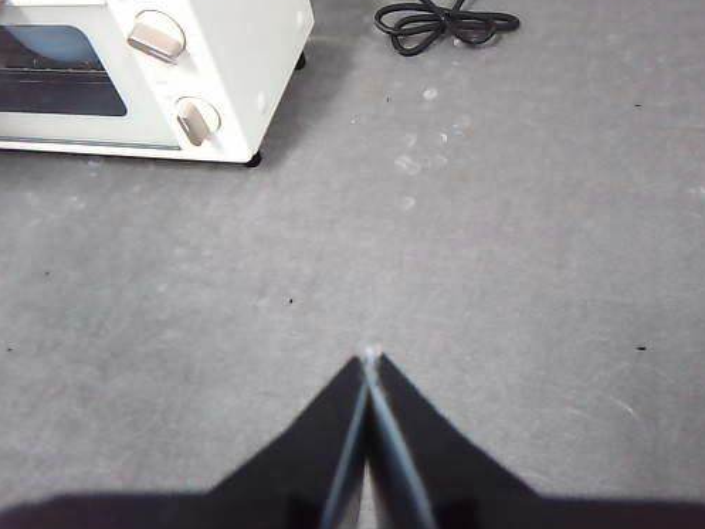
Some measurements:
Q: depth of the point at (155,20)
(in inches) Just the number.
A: 17.4
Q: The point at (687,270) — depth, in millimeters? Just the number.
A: 449
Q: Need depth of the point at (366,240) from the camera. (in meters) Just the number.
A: 0.512
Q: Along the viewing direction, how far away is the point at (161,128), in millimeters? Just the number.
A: 539
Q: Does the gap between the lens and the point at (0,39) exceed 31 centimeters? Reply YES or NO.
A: YES
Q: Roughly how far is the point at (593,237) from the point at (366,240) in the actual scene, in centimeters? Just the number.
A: 17.4
